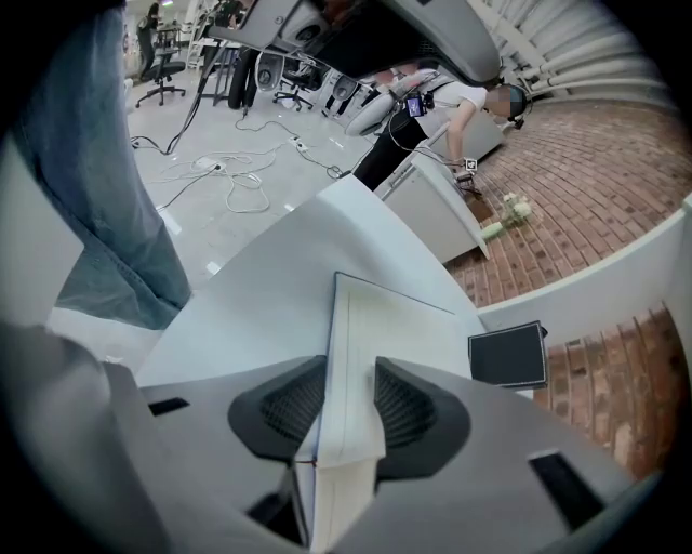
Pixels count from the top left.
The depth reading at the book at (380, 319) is 147 mm.
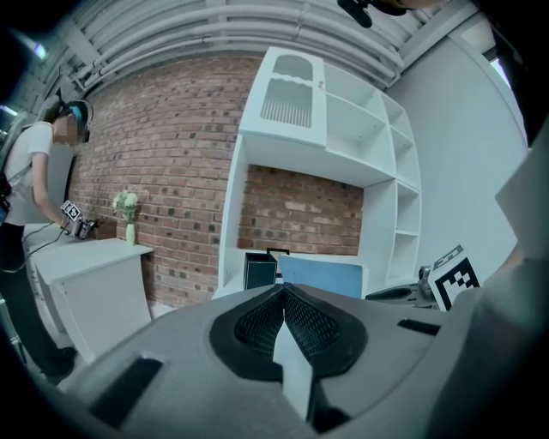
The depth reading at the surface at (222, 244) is 359 mm.
